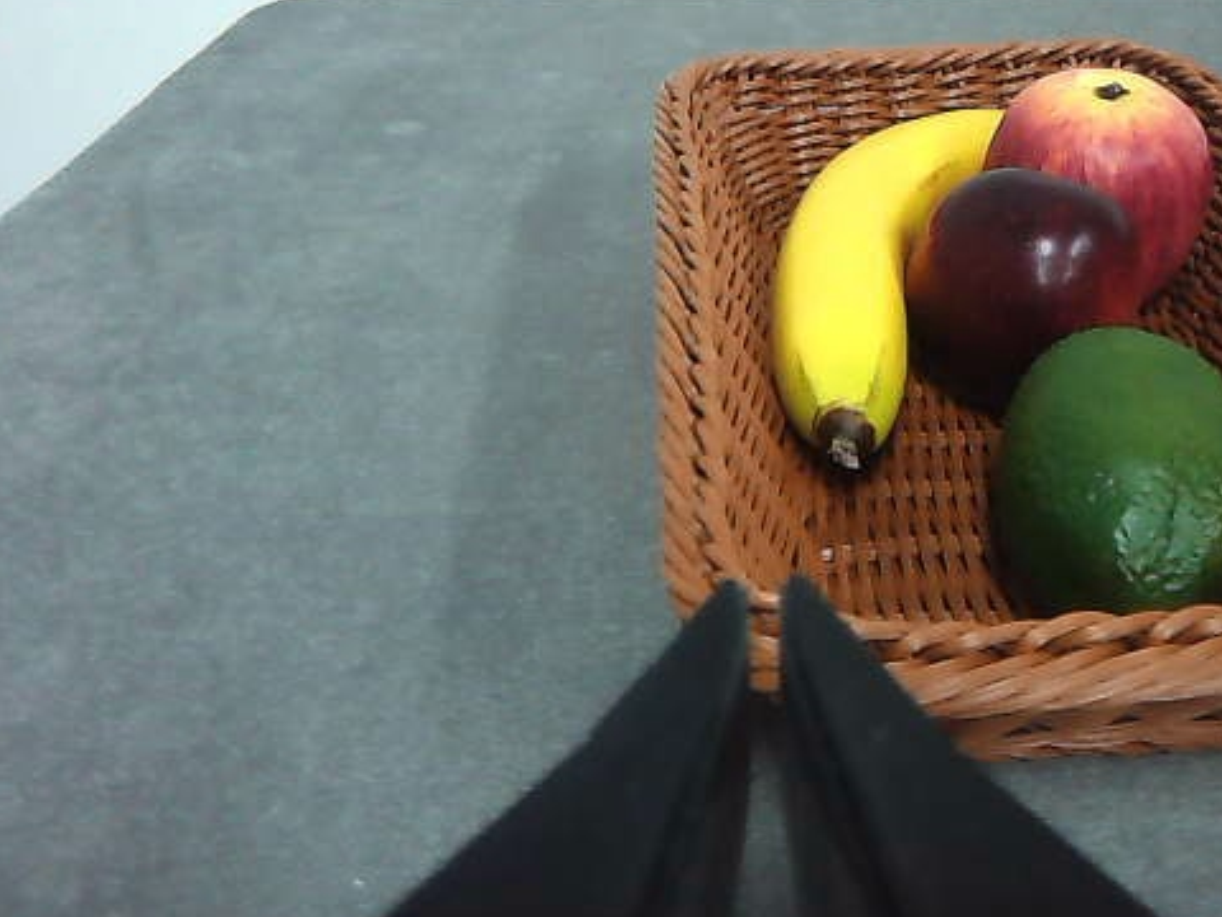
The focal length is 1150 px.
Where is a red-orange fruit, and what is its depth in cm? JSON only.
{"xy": [1108, 156], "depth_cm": 33.4}
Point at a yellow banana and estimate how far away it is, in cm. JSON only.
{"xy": [854, 271], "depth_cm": 31.6}
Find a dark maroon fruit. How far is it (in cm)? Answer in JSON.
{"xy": [1022, 258], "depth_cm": 30.0}
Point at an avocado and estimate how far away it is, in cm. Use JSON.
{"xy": [1131, 472], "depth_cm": 23.4}
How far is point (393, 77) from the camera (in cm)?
58.2
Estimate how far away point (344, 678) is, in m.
0.262
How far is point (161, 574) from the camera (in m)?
0.289
